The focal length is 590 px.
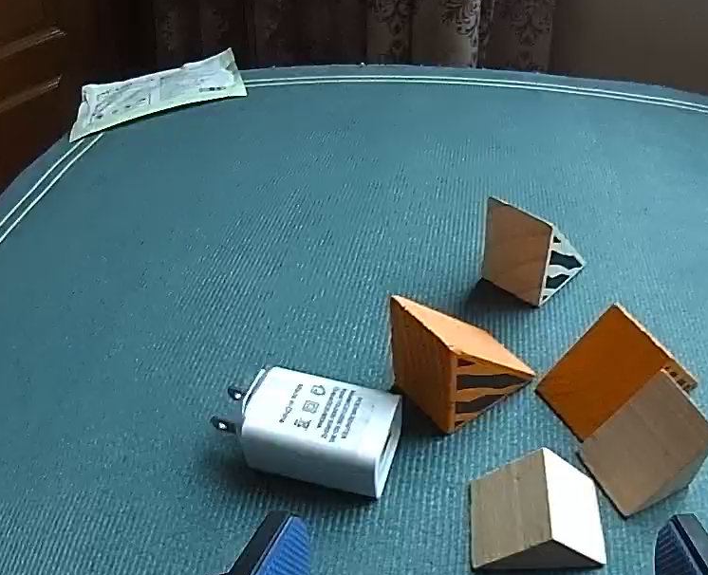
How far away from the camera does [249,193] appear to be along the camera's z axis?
31.7cm

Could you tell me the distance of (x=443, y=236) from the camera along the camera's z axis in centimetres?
27.1

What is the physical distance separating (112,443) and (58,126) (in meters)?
0.902

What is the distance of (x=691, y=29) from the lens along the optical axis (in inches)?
20.91

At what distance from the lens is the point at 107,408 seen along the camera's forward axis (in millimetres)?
205

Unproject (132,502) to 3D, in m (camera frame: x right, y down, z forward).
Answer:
(-0.075, 0.066, 0.173)

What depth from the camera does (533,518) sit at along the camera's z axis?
0.139 m

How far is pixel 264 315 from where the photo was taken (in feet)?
0.780

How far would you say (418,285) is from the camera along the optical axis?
0.245 meters

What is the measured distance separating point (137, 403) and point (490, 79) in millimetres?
367

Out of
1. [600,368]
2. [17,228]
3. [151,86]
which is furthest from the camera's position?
[151,86]

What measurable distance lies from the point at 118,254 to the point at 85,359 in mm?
73

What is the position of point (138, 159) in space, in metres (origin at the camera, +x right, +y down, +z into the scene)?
(-0.148, -0.088, 0.371)

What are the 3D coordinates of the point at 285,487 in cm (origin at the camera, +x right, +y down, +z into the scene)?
(-2.3, 6.1, 17.3)

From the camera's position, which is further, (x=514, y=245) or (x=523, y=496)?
(x=514, y=245)

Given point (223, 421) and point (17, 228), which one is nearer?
point (223, 421)

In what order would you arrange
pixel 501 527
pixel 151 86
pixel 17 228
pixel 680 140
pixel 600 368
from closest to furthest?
pixel 501 527, pixel 600 368, pixel 17 228, pixel 680 140, pixel 151 86

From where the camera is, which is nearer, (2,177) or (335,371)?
(335,371)

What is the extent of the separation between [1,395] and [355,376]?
155mm

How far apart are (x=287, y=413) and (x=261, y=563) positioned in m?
0.076

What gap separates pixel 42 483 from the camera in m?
0.180

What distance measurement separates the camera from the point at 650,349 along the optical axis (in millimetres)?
169

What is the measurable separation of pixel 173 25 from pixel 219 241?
26.88 inches
